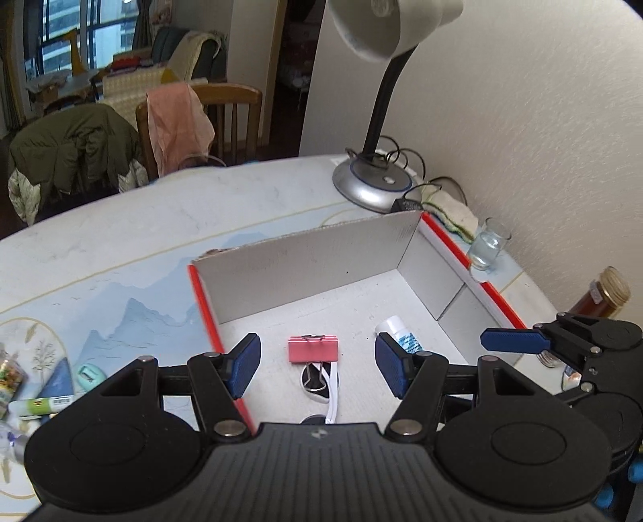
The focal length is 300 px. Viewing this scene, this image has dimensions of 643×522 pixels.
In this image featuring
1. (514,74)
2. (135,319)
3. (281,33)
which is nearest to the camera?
(135,319)

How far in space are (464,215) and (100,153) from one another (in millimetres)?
1139

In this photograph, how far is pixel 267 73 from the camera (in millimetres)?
1715

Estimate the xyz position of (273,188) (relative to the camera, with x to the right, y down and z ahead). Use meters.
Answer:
(-0.079, -0.141, 0.519)

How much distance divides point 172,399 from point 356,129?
865 mm

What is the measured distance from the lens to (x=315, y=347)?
0.295m

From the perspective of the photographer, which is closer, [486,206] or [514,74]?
[514,74]

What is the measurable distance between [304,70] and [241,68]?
1567 millimetres

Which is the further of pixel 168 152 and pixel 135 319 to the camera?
pixel 168 152

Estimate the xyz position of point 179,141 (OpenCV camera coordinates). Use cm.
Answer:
(-48.0, -43.6, 89.5)

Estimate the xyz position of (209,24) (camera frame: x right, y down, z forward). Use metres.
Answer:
(-0.802, -1.800, 1.567)

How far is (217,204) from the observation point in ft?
1.524

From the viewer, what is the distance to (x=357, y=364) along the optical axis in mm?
321

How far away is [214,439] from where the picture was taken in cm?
5.6

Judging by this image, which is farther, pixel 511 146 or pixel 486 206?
pixel 486 206

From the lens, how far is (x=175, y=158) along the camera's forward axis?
0.922m

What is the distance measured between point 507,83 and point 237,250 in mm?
604

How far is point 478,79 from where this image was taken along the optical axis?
0.483 m

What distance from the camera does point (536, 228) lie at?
50.1 cm

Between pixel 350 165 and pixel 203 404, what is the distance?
0.551 meters

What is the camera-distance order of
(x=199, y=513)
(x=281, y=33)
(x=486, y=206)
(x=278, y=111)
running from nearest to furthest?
1. (x=199, y=513)
2. (x=486, y=206)
3. (x=281, y=33)
4. (x=278, y=111)

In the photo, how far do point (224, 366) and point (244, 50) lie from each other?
2040 millimetres

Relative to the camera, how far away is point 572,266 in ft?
1.467
